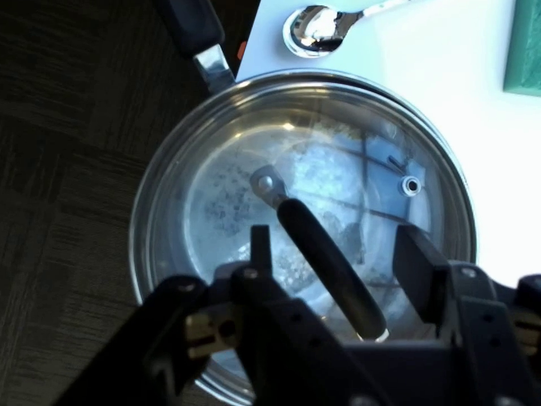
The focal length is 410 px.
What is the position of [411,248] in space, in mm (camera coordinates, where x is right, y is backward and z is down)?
(50, -149, 16)

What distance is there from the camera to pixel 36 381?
2.839ft

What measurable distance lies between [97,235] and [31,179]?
0.568ft

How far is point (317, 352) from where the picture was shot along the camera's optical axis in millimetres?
84

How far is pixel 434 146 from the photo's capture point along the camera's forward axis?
0.727ft

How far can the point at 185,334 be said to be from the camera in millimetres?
108

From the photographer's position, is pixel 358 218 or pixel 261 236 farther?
pixel 358 218

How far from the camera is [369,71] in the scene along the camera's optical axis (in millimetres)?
305

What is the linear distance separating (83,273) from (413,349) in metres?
0.885

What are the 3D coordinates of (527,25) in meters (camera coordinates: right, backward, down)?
(0.184, -0.304, -0.127)

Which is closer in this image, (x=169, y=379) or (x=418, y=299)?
(x=169, y=379)

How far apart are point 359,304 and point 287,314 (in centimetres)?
7.0

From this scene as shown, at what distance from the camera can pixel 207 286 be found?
0.120 metres

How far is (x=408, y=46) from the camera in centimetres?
30.7

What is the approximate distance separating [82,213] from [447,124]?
75.3 centimetres

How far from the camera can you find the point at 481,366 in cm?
7.9

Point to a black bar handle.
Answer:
(329, 265)
